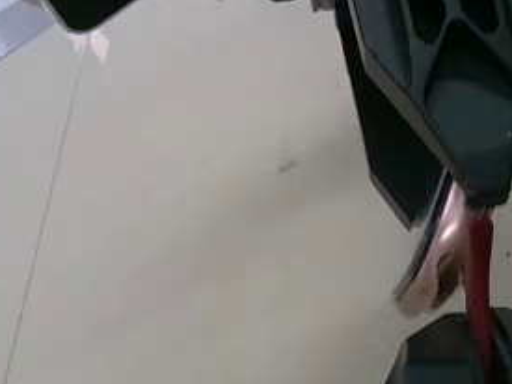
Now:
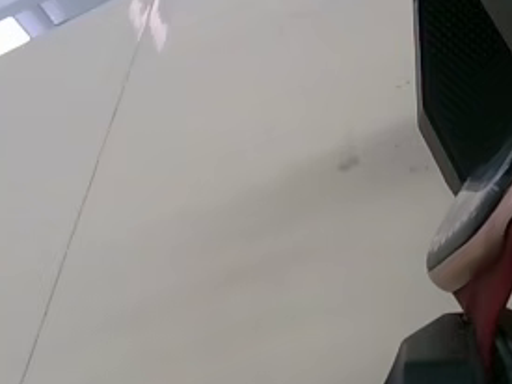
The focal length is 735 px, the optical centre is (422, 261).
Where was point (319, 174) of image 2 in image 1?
[261, 179]
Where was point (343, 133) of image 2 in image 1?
[281, 137]
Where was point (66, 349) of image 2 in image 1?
[38, 373]
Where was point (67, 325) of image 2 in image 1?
[38, 350]
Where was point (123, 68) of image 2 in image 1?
[68, 96]
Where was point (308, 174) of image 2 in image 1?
[251, 180]
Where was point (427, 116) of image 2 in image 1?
moved
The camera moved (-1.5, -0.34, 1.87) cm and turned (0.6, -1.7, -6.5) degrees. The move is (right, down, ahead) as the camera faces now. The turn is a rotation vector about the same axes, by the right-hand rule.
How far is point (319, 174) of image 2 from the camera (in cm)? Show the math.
In image 1: (261, 179)
Lens distortion: small
Without the rotation = (261, 179) rotated by (-0.6, 1.7, 6.5) degrees = (294, 171)
Shift in x = 294 - 319 = -25 px
Pixels from centre = 294 - 422 = -128 px
Depth = (focal length × move right - pixels from centre × move ahead) / shift = (735 × (-1.5) - (-128) × 1.87) / (-25) = (-1102.5 - (-239.36)) / (-25) = -863.14 / (-25) = 34.5 cm
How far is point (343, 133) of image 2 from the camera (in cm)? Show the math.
In image 1: (281, 137)
Lens distortion: small
Without the rotation = (281, 137) rotated by (-0.6, 1.7, 6.5) degrees = (318, 132)
Shift in x = 318 - 343 = -25 px
Pixels from centre = 318 - 422 = -104 px
Depth = (focal length × move right - pixels from centre × move ahead) / shift = (735 × (-1.5) - (-104) × 1.87) / (-25) = (-1102.5 - (-194.48)) / (-25) = -908.02 / (-25) = 36.3 cm
